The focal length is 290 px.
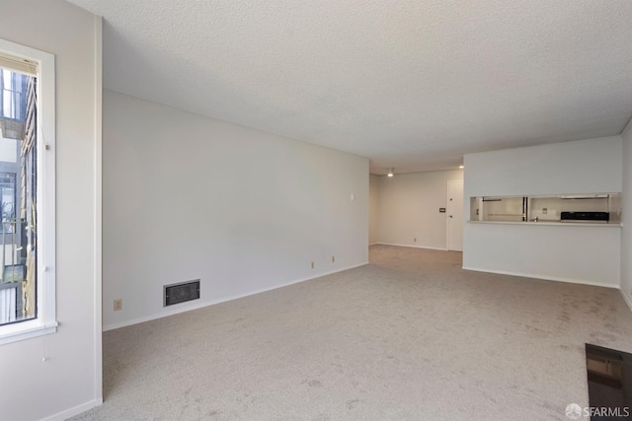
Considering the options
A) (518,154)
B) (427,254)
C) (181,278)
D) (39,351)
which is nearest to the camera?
(39,351)

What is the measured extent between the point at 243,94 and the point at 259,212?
5.96 ft

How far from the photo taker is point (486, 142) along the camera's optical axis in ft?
16.2

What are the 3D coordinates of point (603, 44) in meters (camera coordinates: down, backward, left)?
(-1.17, -2.04, -2.04)

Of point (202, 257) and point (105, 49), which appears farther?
point (202, 257)

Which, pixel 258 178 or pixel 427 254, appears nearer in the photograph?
pixel 258 178

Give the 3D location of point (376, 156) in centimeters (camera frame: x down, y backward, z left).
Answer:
(-119, -629, -133)

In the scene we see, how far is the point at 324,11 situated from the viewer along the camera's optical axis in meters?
1.71

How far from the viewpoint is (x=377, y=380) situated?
2123 millimetres

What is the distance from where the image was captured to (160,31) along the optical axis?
6.33 feet

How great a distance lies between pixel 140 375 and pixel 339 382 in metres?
1.50

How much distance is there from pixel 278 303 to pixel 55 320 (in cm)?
244

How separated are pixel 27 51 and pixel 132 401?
2.19 metres

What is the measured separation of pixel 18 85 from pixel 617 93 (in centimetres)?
488

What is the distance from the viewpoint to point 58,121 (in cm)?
169

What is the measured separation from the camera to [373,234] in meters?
9.49

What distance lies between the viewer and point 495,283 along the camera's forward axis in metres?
4.79

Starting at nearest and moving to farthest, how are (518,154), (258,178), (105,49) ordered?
(105,49) < (258,178) < (518,154)

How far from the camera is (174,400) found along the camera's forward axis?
1.89 metres

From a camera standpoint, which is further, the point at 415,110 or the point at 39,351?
the point at 415,110

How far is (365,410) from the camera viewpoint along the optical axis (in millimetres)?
1806

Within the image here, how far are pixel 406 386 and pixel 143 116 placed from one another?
3.59 meters

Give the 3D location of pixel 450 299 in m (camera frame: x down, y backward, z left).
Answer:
(1.22, -3.96, -1.86)
